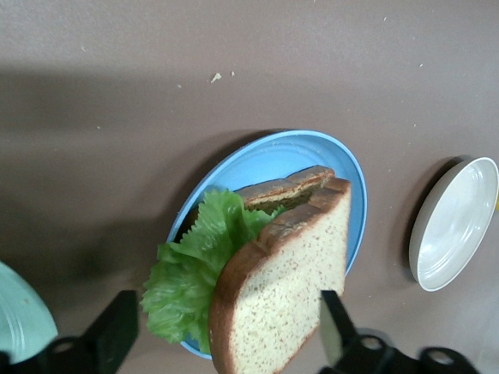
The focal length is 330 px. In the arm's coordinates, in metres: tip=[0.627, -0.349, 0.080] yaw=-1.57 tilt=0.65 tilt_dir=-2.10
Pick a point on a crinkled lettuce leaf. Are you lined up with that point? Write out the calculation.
Crinkled lettuce leaf: at (189, 273)
Where the gripper would land if lowered straight down: (181, 241)
Offset right in the picture ≈ 0.000 m
Offset up in the picture ≈ -0.022 m
Picture right, in the arm's axes = (cos(yaw), sin(yaw)) = (cos(-1.57), sin(-1.57)) = (0.001, -1.000)
Picture up, in the arm's axes = (-sin(yaw), cos(yaw)) = (1.000, 0.001)
Move = offset right * picture right + offset up * picture up = 0.000 * (0.001, -1.000) + (-0.022) * (1.000, 0.001) = (-0.022, 0.000) m
Goal = tip + move = (0.627, -0.349) + (-0.022, 0.000) = (0.605, -0.349) m
Distance to move = sqrt((-0.022)^2 + 0.000^2) = 0.022 m
Lined up (within 0.02 m)? 0.022 >= 0.02, so no
